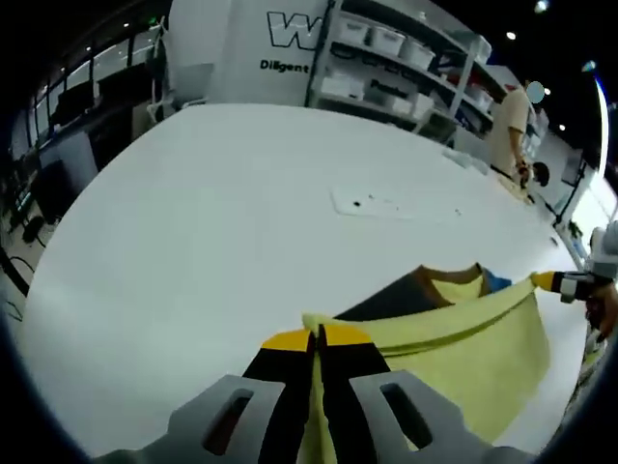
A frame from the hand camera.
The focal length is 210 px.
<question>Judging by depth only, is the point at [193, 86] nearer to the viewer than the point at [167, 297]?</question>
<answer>no</answer>
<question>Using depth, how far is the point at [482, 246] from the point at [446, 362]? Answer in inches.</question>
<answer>9.7</answer>
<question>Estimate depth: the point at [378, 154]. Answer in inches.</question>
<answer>17.1</answer>
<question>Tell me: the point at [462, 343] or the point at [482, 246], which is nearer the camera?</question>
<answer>point at [462, 343]</answer>
